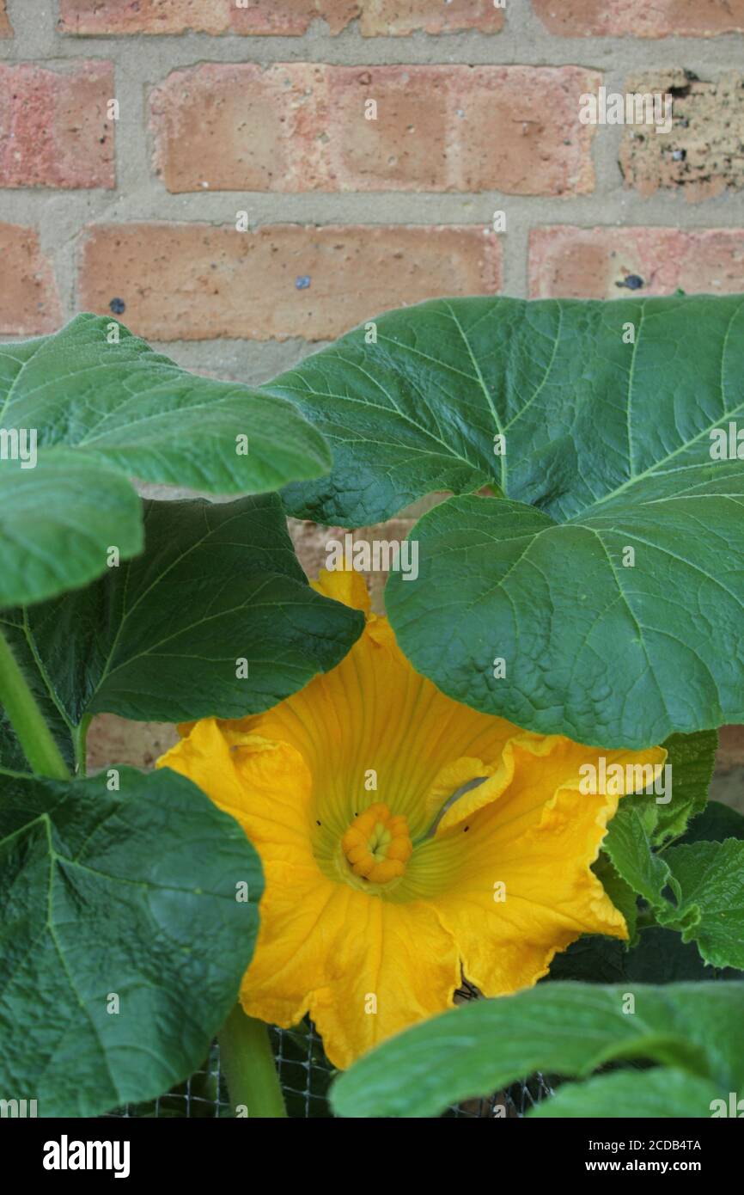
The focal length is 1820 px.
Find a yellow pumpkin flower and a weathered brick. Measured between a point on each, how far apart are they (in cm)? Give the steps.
Yellow pumpkin flower: pixel (403, 842), depth ≈ 67.9 cm
Weathered brick: pixel (377, 150), depth ≈ 92.1 cm
Difference across the image ≈ 31.7 cm
Depth difference = 92.1 − 67.9 = 24.2 cm
Straight-line distance = √(difference across the image² + depth difference²) = √(31.7² + 24.2²) = 39.9 cm
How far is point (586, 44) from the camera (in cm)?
91.0
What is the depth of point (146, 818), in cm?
59.6
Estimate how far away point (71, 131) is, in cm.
92.0
